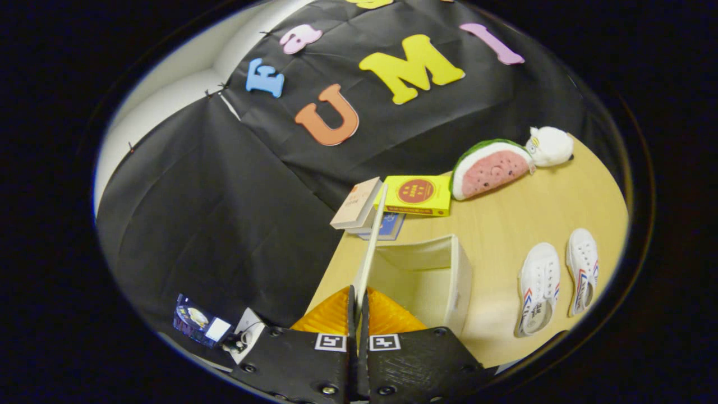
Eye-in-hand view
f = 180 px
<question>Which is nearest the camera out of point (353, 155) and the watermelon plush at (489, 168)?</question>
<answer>watermelon plush at (489, 168)</answer>
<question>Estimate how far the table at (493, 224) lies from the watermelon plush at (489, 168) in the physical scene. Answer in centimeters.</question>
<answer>18.6</answer>
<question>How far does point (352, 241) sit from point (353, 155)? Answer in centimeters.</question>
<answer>49.4</answer>
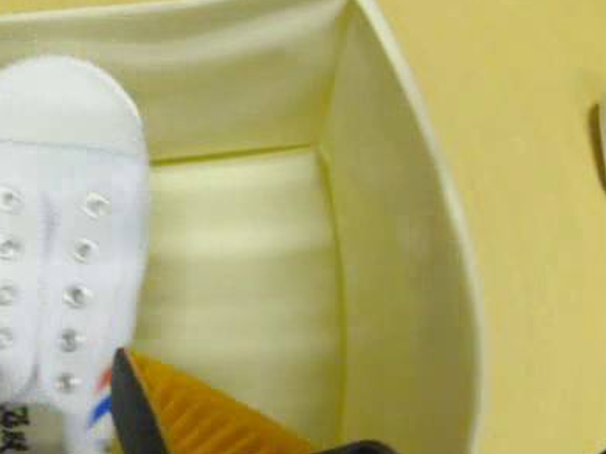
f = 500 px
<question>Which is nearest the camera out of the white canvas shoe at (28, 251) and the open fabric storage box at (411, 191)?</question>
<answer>white canvas shoe</answer>
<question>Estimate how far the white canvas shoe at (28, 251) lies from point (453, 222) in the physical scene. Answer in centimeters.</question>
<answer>12.6</answer>
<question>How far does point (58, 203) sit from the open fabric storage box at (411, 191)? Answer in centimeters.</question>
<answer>11.8</answer>
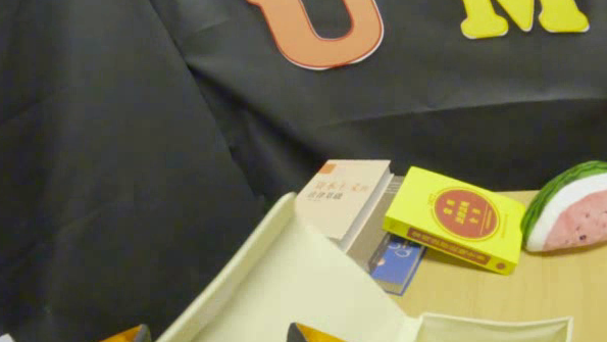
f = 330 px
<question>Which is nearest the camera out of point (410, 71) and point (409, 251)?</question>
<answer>point (409, 251)</answer>
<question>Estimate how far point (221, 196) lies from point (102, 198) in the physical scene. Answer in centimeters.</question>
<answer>36.6</answer>
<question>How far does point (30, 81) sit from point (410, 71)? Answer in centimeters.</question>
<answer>91.4</answer>
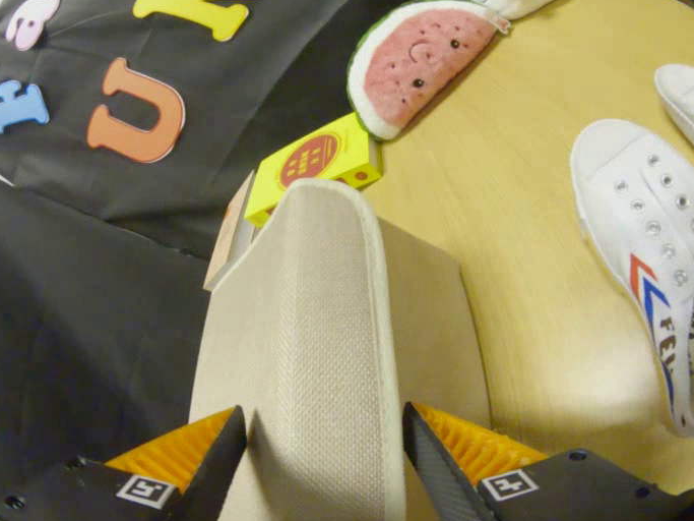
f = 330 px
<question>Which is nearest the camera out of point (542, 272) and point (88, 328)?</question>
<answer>point (542, 272)</answer>
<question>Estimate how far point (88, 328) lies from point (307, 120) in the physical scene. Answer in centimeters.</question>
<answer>92.6</answer>
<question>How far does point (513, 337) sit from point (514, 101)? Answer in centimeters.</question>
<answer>29.8</answer>
